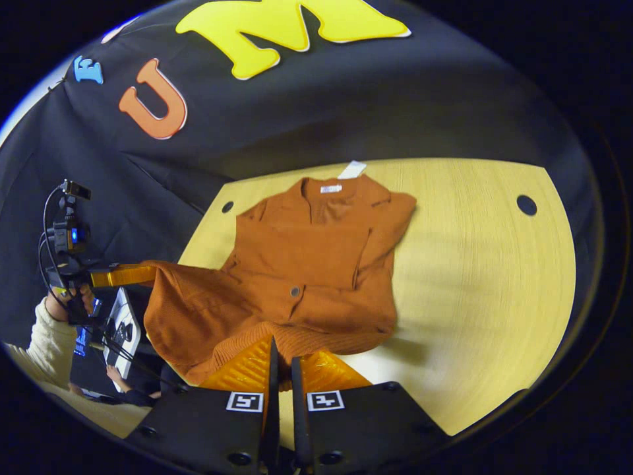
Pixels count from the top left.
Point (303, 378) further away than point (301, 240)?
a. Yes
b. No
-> b
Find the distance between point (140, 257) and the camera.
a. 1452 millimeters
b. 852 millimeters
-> b
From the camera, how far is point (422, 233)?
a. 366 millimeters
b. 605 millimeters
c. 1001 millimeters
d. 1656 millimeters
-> a
